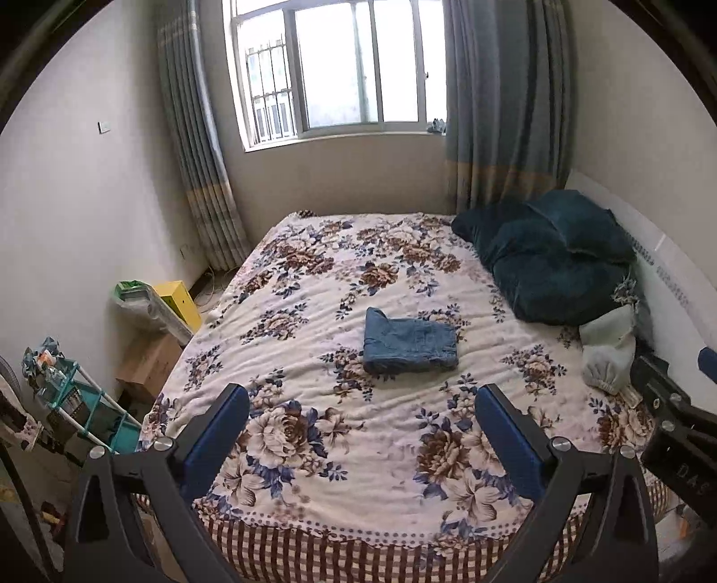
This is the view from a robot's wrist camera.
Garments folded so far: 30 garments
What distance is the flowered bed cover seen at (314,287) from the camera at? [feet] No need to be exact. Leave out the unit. 4
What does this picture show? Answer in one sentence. A robot's or hand-held grippers reach over a bed with a floral cover and a folded blue garment on it, in a room with a window and grey curtains.
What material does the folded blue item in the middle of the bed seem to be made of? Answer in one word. Denim
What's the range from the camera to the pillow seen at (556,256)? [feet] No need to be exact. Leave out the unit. 3
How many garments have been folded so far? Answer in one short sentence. So far, 30 garments have been folded.
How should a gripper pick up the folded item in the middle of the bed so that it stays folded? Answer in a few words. Grip all its layers together
